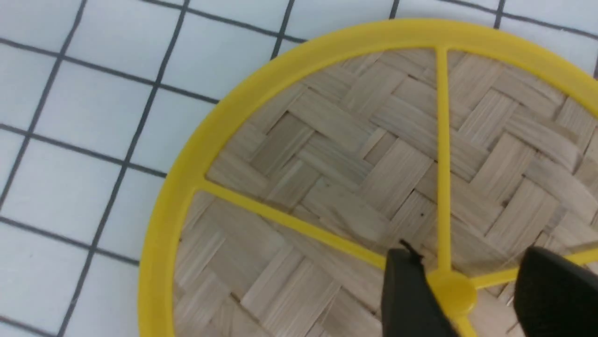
What's the range from the camera to the spot at (16, 186)?
1. 19.1 cm 2. 9.0 cm
1

Tell me the distance between the camera and the spot at (528, 62).
1. 27.0 cm 2. 39.7 cm 3. 18.4 cm
3

How far back from the lens is the spot at (179, 113)?
1. 39.4 cm 2. 19.5 cm 3. 4.8 cm 4. 9.7 cm
2

how far between the spot at (179, 113) and the spot at (104, 221)
1. 5.9 cm 2. 3.4 cm
1

camera to the spot at (66, 99) distance pls
1. 12.7 cm 2. 19.8 cm 3. 8.1 cm
2

Distance of the spot at (49, 115) from the lens?
1. 19.7 cm 2. 28.7 cm
1

